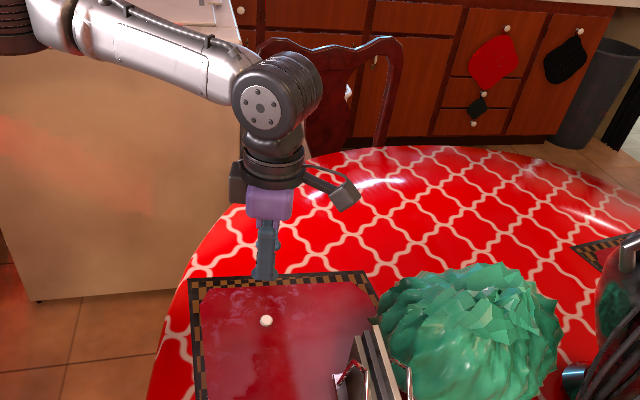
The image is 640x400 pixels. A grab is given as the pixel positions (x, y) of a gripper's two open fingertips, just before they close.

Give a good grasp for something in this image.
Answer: [[251, 320], [281, 322]]

